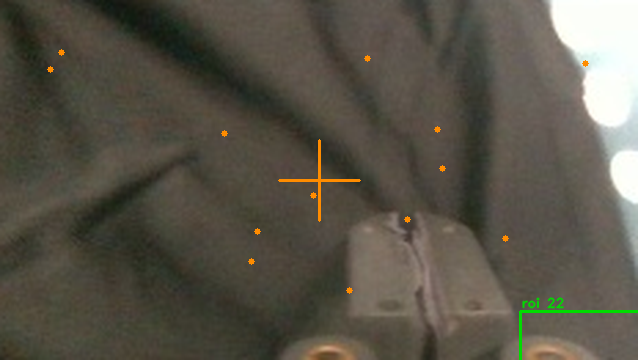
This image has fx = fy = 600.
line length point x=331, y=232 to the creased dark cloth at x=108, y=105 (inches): 2.1
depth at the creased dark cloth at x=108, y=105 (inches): 5.0
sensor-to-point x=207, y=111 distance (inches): 5.1
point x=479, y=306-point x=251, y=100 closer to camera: point x=479, y=306
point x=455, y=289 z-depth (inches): 3.3
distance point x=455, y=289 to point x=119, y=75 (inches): 3.3
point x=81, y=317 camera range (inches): 4.6
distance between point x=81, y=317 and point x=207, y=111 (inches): 1.9
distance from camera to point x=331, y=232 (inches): 5.1
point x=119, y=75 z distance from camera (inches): 5.0
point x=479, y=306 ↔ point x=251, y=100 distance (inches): 2.8
